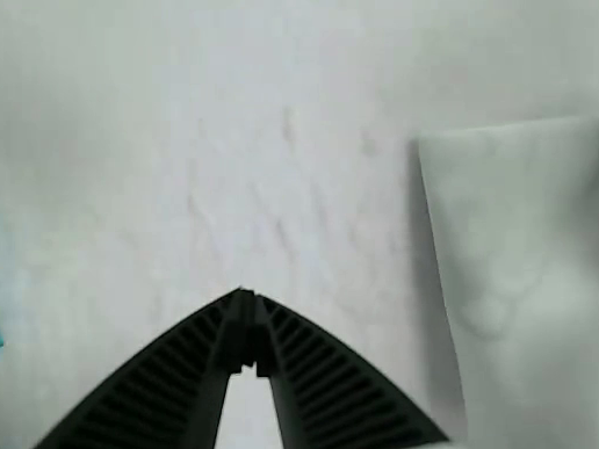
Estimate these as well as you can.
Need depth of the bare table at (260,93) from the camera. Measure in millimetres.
206 millimetres

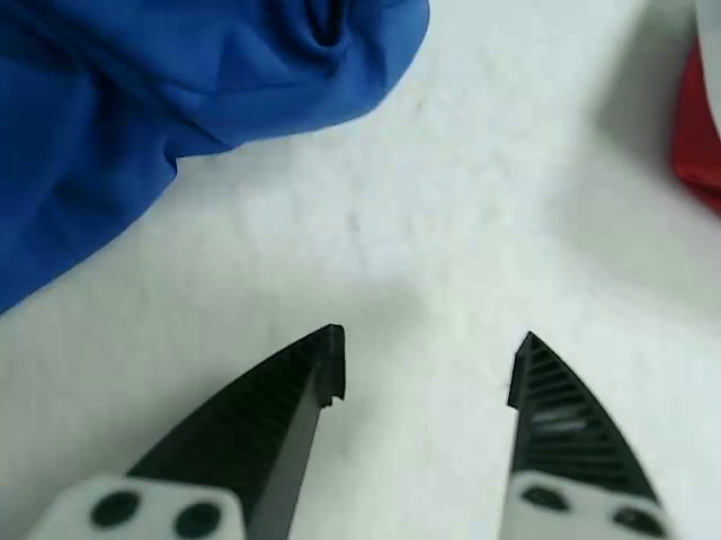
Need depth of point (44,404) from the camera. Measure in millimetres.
134 millimetres

